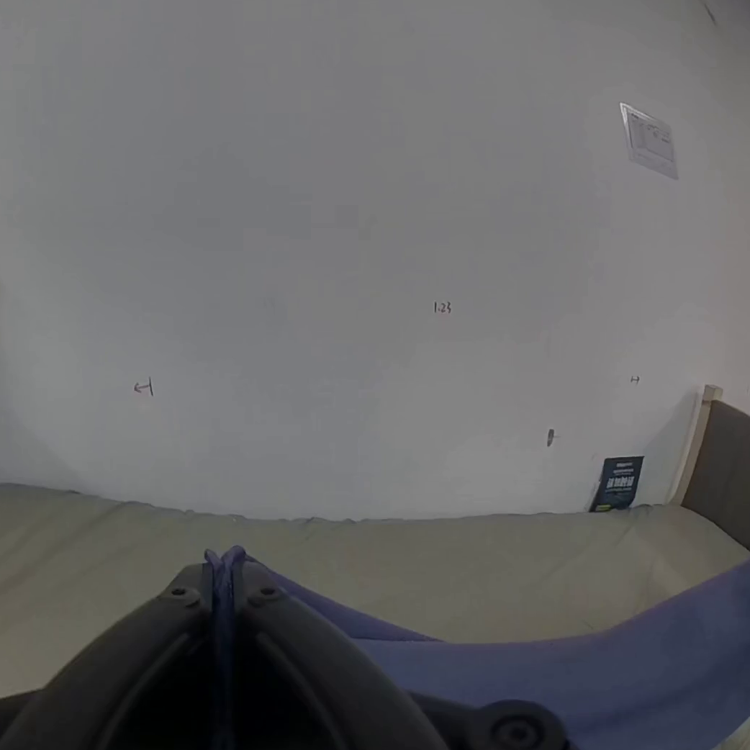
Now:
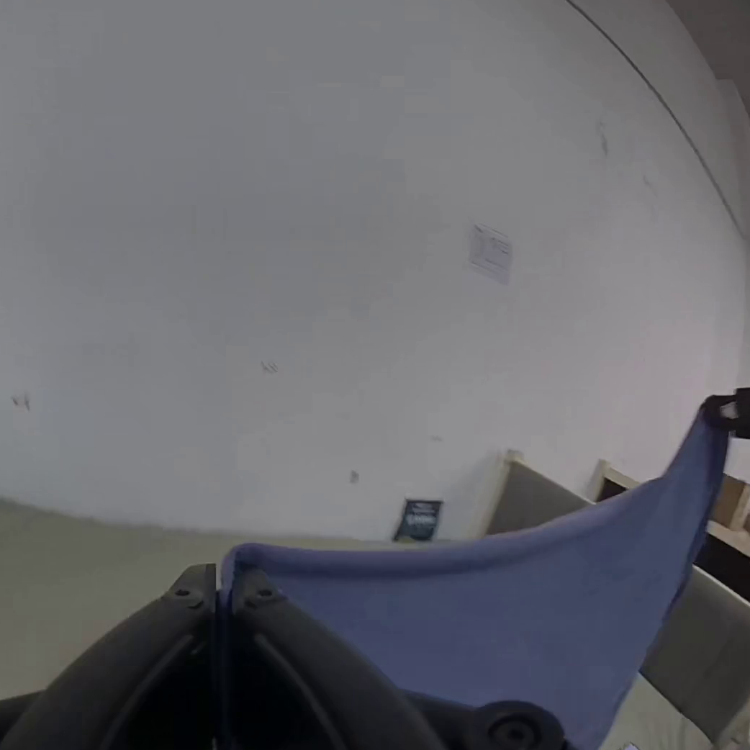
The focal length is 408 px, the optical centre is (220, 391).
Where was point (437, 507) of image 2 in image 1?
[637, 465]
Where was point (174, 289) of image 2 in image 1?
[310, 222]
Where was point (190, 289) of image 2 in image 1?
[330, 220]
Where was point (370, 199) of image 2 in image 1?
[512, 87]
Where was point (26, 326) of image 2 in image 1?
[137, 296]
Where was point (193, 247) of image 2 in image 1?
[323, 168]
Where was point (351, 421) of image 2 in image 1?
[544, 365]
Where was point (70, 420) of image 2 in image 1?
[205, 401]
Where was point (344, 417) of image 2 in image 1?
[536, 360]
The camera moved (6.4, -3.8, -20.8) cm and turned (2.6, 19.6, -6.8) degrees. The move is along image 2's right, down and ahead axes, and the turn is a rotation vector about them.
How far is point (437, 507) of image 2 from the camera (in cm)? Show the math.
In image 1: (637, 465)
Lens distortion: too large to triangulate
Depth by eye ≈ 126.4 cm
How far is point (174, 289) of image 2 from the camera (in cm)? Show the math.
In image 1: (310, 222)
Lens distortion: too large to triangulate
Depth by eye ≈ 100.6 cm
